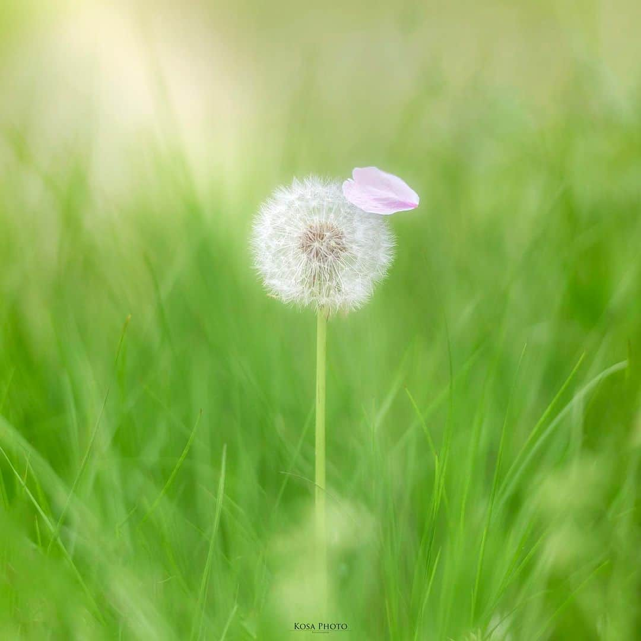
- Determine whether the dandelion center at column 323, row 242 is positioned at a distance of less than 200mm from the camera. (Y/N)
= N
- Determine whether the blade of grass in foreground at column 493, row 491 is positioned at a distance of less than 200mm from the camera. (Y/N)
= N
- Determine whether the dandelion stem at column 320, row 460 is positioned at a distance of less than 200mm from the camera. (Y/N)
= N
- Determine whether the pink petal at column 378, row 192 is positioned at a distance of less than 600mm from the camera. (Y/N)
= Y
